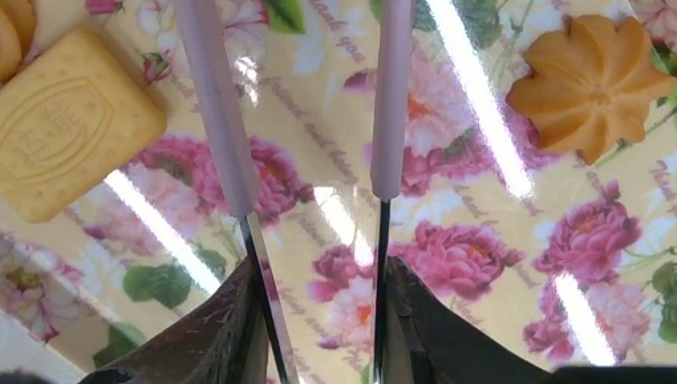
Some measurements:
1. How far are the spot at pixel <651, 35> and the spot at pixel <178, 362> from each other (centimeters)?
Around 15.0 centimeters.
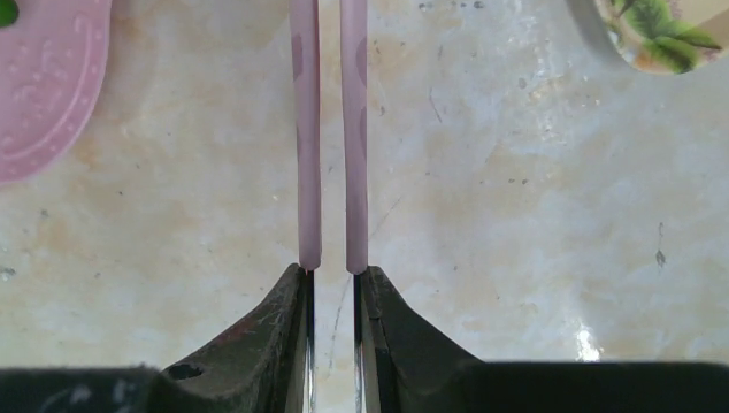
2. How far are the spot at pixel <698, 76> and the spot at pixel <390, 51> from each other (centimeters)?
Around 12.3 centimeters.
